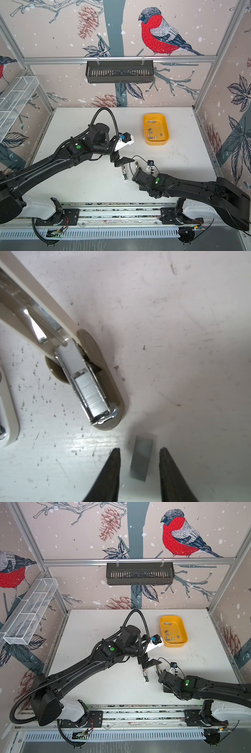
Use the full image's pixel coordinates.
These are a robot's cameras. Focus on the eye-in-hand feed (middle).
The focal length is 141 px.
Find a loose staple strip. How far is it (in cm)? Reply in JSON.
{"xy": [141, 458], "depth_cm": 10.5}
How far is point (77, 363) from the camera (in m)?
0.091
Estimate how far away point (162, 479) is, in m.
0.083
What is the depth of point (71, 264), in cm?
11.2
